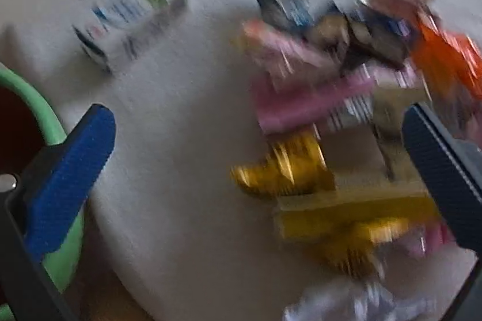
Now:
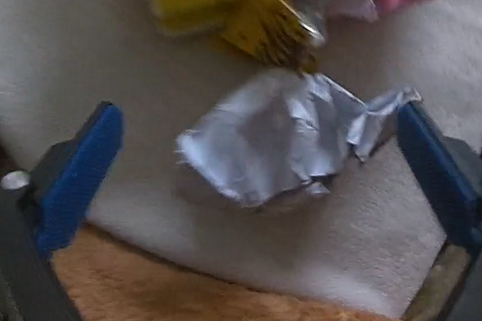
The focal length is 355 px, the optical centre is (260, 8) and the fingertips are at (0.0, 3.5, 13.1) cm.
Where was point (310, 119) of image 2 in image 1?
[365, 317]
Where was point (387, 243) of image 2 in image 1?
out of view
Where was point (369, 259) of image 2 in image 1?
out of view
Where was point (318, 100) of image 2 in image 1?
[373, 307]
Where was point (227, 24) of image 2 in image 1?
[323, 244]
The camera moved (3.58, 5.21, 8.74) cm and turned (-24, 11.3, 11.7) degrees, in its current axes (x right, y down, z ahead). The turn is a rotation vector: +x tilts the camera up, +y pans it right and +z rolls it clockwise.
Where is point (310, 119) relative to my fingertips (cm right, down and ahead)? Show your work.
Same point in image 1: (365, 317)
Lens distortion: too large to triangulate
Depth ≈ 13.5 cm
Right of the camera ≈ 2.0 cm
Down from the camera ≈ 4.4 cm
From the fingertips = (right, down, depth) - fingertips = (2.0, 4.4, 13.5) - (0.0, 3.5, 13.1) = (2.0, 0.9, 0.4) cm
Between the fingers? maybe
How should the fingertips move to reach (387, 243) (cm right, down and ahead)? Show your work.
Same point in image 1: out of view, so can't triangulate
Depth ≈ 15.2 cm
Right of the camera ≈ 6.9 cm
Down from the camera ≈ 12.8 cm
From the fingertips = (right, down, depth) - fingertips = (6.9, 12.8, 15.2) - (0.0, 3.5, 13.1) = (6.9, 9.3, 2.1) cm
Between the fingers? no
